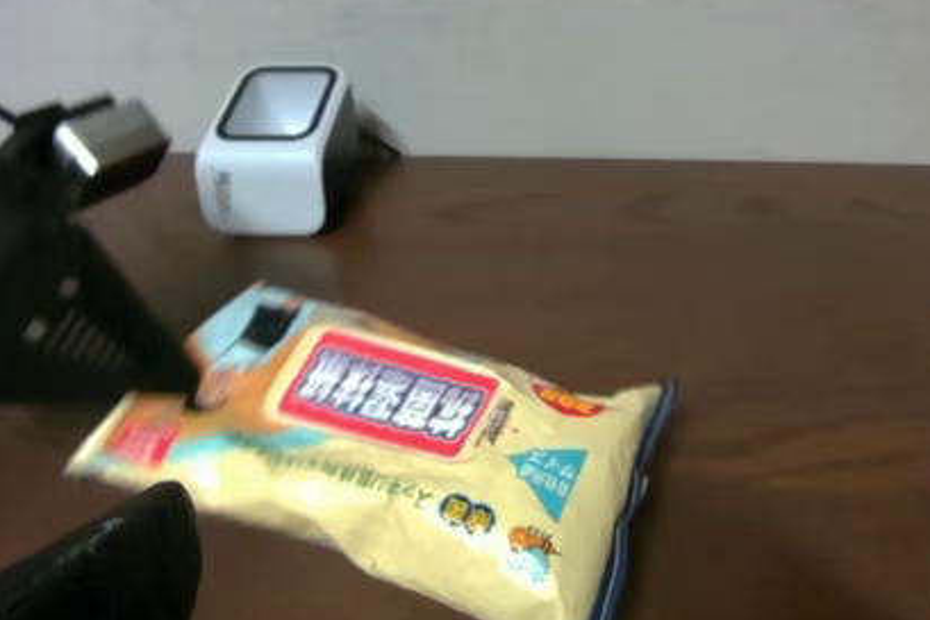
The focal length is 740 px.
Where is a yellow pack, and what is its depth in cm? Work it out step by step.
Location: (371, 441)
Edges: (122, 403), (627, 531)
Size in pixels = sqrt((627 - 122)^2 + (531 - 403)^2) = 521 px
True size ≈ 20.1 cm
Depth = focal length * true size / size in pixels = 740 * 20.1 / 521 = 28.5 cm
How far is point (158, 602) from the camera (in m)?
0.09
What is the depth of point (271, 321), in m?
0.32
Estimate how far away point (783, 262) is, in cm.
45.4
